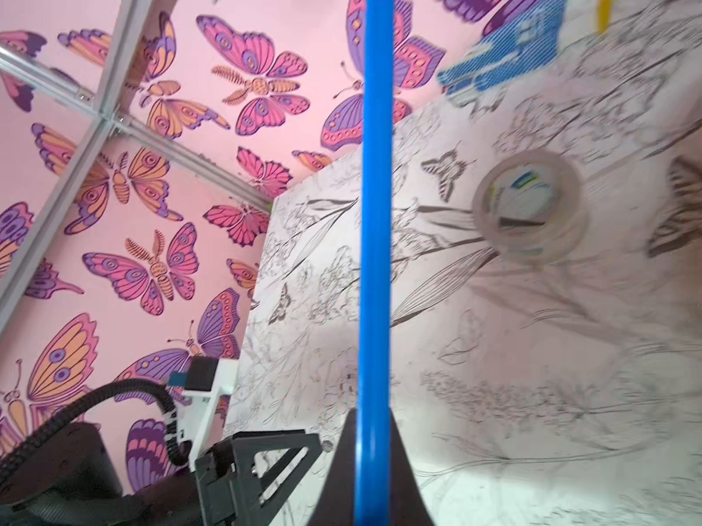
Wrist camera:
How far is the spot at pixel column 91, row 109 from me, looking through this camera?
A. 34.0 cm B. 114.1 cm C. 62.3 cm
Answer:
C. 62.3 cm
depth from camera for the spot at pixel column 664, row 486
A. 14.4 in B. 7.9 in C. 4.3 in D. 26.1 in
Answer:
B. 7.9 in
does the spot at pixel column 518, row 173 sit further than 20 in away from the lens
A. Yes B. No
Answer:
B. No
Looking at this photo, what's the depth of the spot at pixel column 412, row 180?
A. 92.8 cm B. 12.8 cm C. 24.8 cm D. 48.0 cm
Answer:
D. 48.0 cm
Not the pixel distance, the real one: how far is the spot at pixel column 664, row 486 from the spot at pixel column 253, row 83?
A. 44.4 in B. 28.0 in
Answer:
B. 28.0 in
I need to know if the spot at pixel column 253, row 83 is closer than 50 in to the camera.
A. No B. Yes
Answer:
B. Yes
